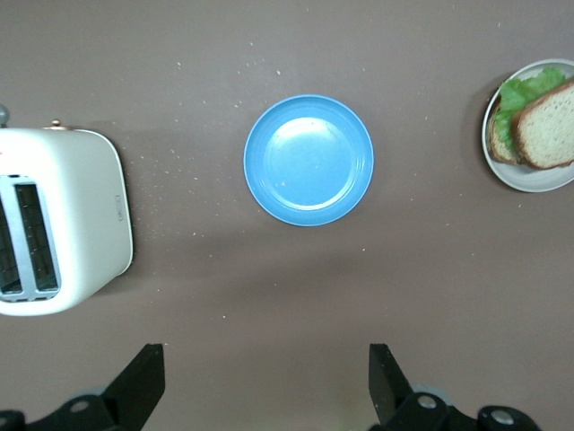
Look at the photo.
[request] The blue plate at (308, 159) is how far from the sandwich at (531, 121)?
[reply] 0.327 m
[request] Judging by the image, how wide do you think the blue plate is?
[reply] 0.199 m
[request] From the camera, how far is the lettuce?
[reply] 0.514 m
